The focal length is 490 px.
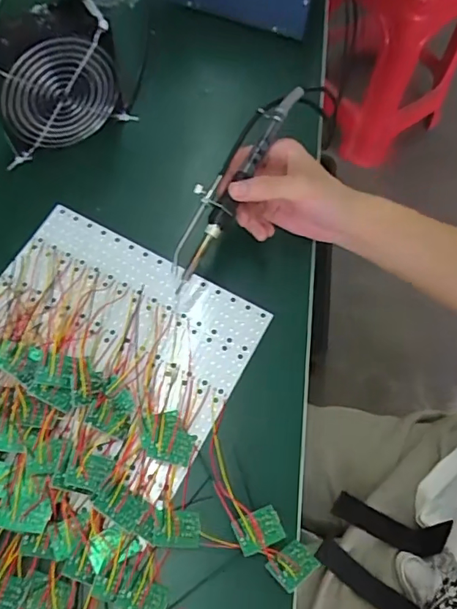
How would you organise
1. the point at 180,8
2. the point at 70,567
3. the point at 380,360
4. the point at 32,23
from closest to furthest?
the point at 70,567
the point at 32,23
the point at 180,8
the point at 380,360

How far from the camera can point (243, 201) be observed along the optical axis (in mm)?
433

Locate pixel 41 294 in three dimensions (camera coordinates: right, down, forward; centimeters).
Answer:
(-17.1, -0.9, 44.8)

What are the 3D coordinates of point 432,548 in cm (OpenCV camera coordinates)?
(19.9, 23.8, 47.1)

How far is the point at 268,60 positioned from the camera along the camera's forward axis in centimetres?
67.1

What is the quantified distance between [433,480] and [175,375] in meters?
0.298

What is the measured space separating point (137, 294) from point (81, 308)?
2.06 inches

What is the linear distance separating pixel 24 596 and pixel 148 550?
3.52 inches

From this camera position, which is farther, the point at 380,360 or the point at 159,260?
the point at 380,360

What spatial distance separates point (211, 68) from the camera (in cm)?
68.7

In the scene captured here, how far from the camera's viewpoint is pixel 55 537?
354 millimetres

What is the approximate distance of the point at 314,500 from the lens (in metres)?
0.546

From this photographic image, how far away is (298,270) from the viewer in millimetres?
522

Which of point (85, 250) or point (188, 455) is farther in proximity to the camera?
point (85, 250)

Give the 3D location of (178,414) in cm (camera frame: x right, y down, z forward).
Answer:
(-4.1, 9.2, 40.6)

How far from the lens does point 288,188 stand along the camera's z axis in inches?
16.65

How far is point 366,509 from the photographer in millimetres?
490

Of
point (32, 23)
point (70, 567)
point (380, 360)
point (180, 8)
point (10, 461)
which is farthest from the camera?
point (380, 360)

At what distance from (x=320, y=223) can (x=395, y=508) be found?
0.994 ft

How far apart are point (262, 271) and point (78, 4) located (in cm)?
29.7

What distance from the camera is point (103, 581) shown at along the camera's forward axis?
1.114 ft

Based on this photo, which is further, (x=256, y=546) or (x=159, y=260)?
(x=159, y=260)

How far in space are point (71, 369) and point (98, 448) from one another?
6.8cm
